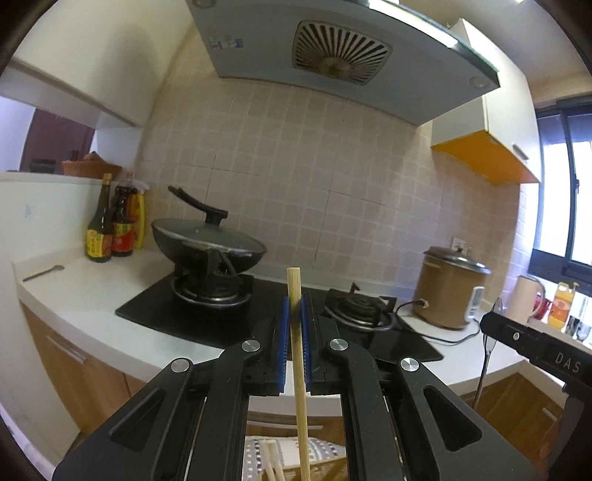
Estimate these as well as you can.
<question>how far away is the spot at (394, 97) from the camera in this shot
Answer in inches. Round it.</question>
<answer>I'd say 27 in.</answer>
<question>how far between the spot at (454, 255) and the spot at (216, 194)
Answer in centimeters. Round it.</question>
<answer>Roughly 87 cm in a straight line.</answer>
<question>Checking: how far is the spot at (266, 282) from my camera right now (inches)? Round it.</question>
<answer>About 30 in from the camera.</answer>
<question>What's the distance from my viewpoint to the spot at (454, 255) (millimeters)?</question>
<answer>612 mm from the camera.</answer>
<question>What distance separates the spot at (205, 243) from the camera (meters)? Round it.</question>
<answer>Around 0.42 m.</answer>
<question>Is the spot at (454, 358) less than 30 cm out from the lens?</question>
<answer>Nope</answer>
